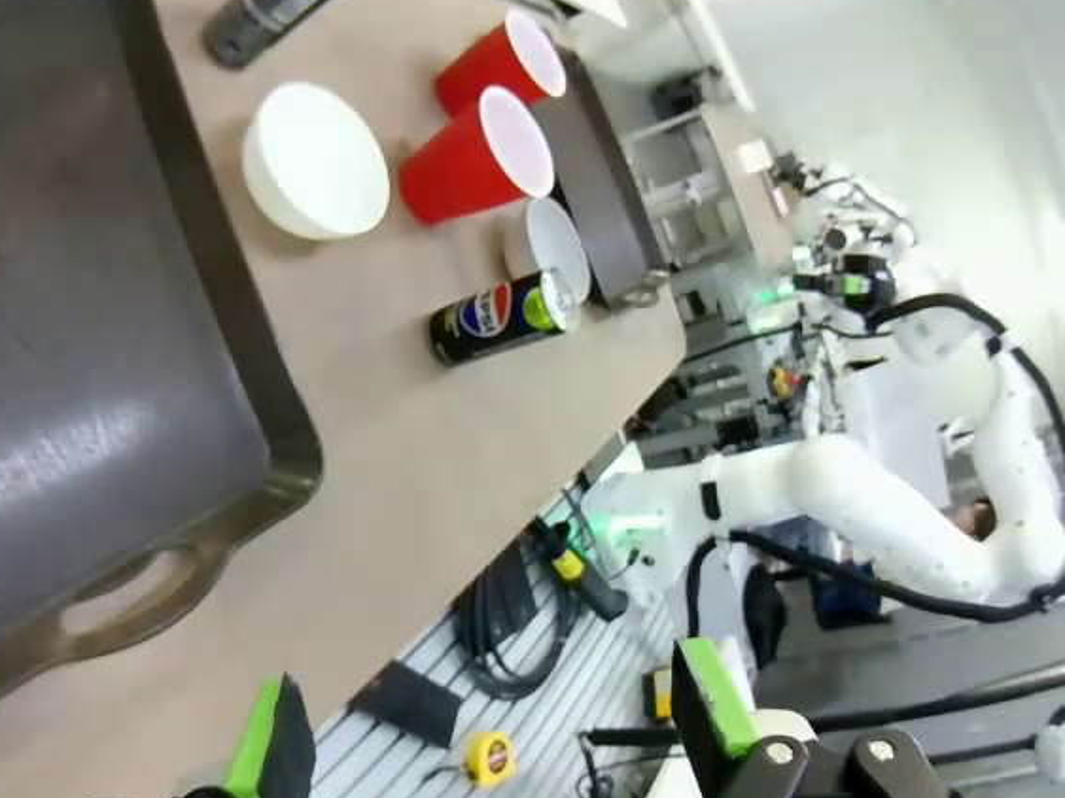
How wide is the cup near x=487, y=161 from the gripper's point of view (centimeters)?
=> 7.9 centimetres.
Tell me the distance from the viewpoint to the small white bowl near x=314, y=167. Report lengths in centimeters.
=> 42.6 centimetres.
